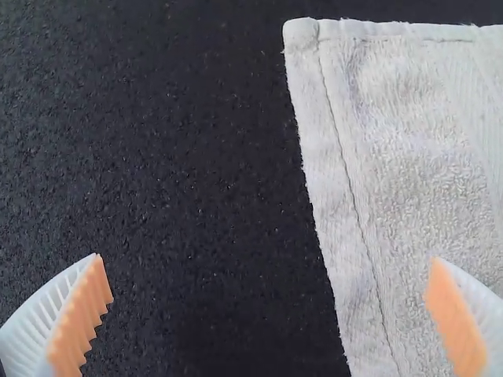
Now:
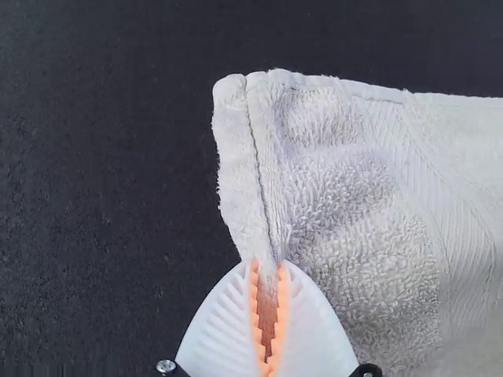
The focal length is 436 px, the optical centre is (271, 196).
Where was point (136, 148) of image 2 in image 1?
[193, 119]
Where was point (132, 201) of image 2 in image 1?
[181, 192]
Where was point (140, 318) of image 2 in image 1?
[177, 357]
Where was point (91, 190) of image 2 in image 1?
[125, 171]
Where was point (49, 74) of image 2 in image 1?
[87, 20]
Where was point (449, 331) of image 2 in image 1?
out of view
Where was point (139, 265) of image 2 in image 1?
[183, 283]
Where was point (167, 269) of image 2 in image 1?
[223, 294]
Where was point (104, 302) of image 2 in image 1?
[127, 330]
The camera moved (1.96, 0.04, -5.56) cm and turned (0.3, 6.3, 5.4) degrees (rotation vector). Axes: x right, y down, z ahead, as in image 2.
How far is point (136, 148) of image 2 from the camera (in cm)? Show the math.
Match in image 1: (193, 119)
Lens distortion: too large to triangulate
Depth by eye ~ 20.1 cm
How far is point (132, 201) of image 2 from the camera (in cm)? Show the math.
Match in image 1: (181, 192)
Lens distortion: too large to triangulate
Depth by eye ~ 19.2 cm
